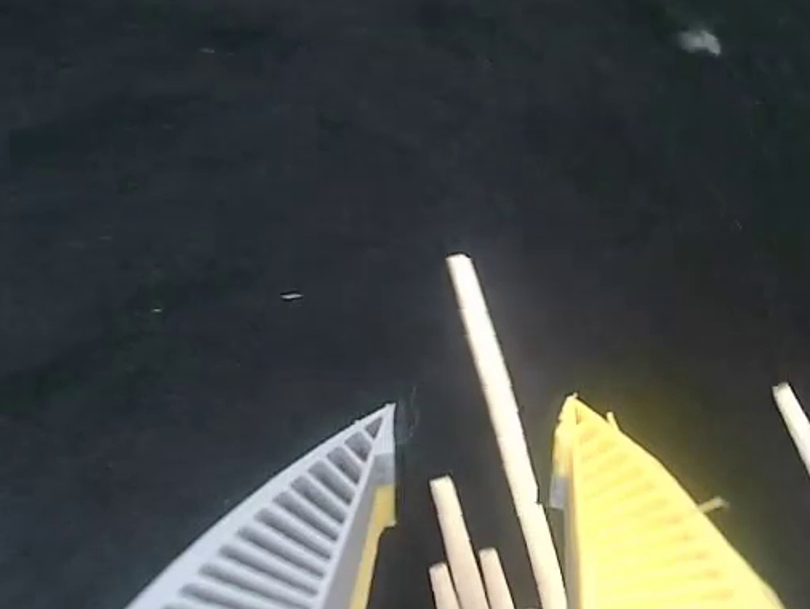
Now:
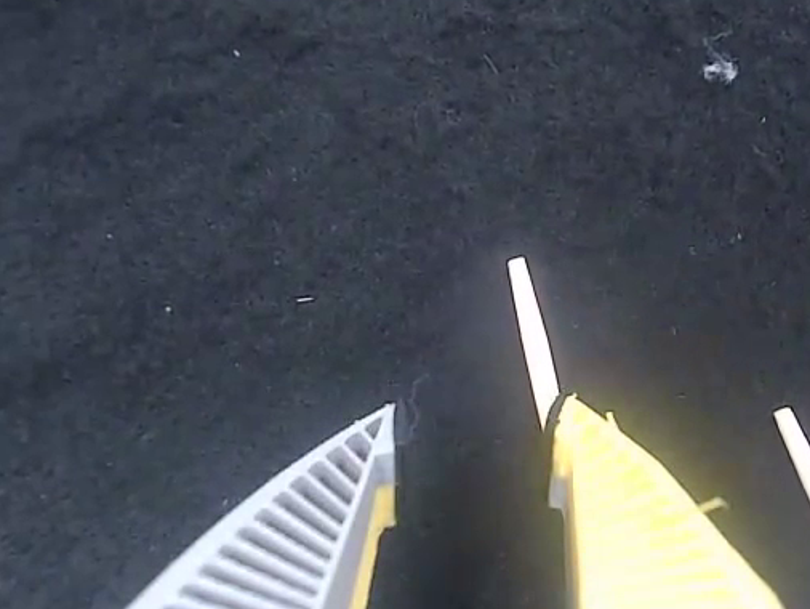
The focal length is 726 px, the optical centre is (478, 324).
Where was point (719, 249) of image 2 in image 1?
[716, 234]
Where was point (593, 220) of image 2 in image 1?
[587, 209]
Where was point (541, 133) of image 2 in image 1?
[533, 123]
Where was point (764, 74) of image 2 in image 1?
[758, 56]
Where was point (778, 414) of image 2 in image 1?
[780, 399]
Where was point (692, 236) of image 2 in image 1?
[688, 222]
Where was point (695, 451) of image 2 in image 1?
[696, 438]
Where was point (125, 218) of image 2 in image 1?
[117, 221]
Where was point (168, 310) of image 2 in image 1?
[157, 310]
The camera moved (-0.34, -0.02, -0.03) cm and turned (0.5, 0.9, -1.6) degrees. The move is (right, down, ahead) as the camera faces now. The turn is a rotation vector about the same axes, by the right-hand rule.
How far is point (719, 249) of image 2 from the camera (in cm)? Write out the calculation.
In image 1: (716, 234)
Lens distortion: small
With the camera's turn undone = (716, 234) rotated by (-0.5, -0.9, 1.6) degrees = (706, 247)
Shift in x = 706 - 719 = -13 px
Pixels from centre = 706 - 478 = 228 px
Depth = (focal length * move right - pixels from centre * move ahead) / shift = (726 * (-0.34) - 228 * (-0.03)) / (-13) = (-246.84 - (-6.84)) / (-13) = -240 / (-13) = 18.5 cm
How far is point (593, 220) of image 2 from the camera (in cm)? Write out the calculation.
In image 1: (587, 209)
Lens distortion: small
With the camera's turn undone = (587, 209) rotated by (-0.5, -0.9, 1.6) degrees = (578, 219)
Shift in x = 578 - 593 = -15 px
Pixels from centre = 578 - 478 = 100 px
Depth = (focal length * move right - pixels from centre * move ahead) / shift = (726 * (-0.34) - 100 * (-0.03)) / (-15) = (-246.84 - (-3)) / (-15) = -243.84 / (-15) = 16.3 cm
